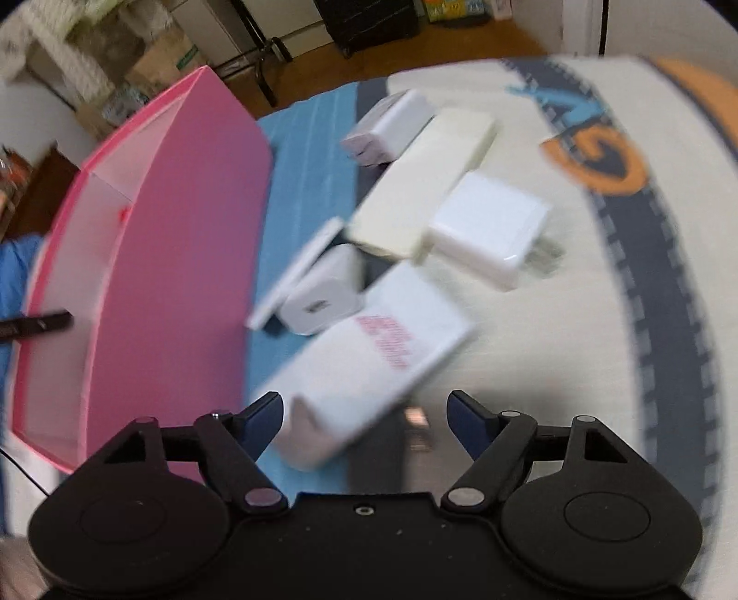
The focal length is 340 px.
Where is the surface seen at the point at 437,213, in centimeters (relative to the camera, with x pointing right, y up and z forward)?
(3.9, 5.8, 18.0)

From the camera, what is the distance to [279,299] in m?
0.193

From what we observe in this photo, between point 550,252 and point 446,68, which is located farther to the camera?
point 446,68

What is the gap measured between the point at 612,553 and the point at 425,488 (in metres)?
0.127

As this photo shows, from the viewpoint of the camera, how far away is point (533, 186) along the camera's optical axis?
0.188 meters

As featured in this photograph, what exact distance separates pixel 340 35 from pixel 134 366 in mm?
1410

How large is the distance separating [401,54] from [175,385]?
1.349m

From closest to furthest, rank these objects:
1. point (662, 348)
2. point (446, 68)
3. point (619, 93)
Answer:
1. point (662, 348)
2. point (619, 93)
3. point (446, 68)

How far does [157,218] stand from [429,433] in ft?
0.600

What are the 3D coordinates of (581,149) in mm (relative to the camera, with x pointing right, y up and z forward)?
(152, 120, 185)

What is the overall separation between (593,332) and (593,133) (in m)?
0.158

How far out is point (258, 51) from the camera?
1.180m

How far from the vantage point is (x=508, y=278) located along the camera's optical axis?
0.164 m

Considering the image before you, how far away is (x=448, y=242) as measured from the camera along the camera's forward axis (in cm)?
17.7

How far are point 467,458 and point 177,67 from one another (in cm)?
154.3

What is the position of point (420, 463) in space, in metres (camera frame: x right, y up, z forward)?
(0.027, -0.071, 0.159)

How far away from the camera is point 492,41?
91.5cm

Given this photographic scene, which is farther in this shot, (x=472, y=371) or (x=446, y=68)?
(x=446, y=68)

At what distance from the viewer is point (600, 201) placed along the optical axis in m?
0.170

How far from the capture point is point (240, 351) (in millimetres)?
215

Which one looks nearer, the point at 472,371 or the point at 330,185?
the point at 472,371

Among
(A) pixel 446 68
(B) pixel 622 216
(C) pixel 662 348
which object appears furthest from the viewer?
(A) pixel 446 68

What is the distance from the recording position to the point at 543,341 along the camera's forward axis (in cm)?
15.8
